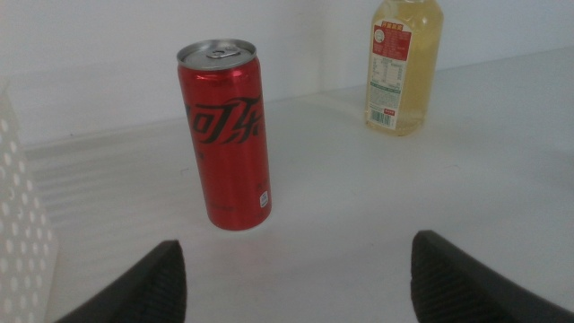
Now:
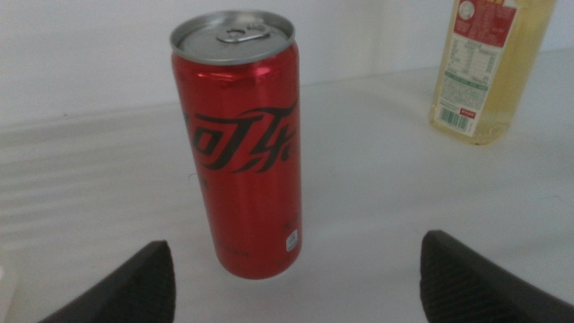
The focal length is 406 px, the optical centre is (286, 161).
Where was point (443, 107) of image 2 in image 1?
[372, 109]
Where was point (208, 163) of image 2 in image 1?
[204, 139]
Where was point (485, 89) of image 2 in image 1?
[399, 92]
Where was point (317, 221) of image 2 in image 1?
[282, 194]
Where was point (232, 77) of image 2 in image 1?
[219, 78]
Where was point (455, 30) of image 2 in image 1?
[373, 51]
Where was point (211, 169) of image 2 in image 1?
[205, 143]
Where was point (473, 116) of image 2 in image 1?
[393, 113]
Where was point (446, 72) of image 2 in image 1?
[371, 82]
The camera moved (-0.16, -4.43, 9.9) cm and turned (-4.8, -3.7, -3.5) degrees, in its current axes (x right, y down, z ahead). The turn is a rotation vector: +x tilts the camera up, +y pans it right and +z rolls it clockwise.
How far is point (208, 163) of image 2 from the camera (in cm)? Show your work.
In image 1: (204, 139)
Lens distortion: small
Without the rotation = (204, 139) rotated by (4.8, 3.7, 3.5) degrees = (233, 101)
Shift in y = 101 - 163 = -62 px
Pixels from centre = 101 - 161 = -60 px
Depth = (focal length * move down - pixels from centre * move ahead) / shift = (406 * (-4.43) - (-60) * 9.9) / (-62) = (-1798.58 - (-594)) / (-62) = -1204.58 / (-62) = 19.4 cm
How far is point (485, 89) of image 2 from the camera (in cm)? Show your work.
In image 1: (399, 92)
Lens distortion: small
Without the rotation = (399, 92) rotated by (4.8, 3.7, 3.5) degrees = (435, 63)
Shift in x = 435 - 485 = -50 px
Pixels from centre = 435 - 286 = 149 px
Depth = (focal length * move right - pixels from centre * move ahead) / shift = (406 * (-0.16) - 149 * 9.9) / (-50) = (-64.96 - 1475.1) / (-50) = -1540.06 / (-50) = 30.8 cm
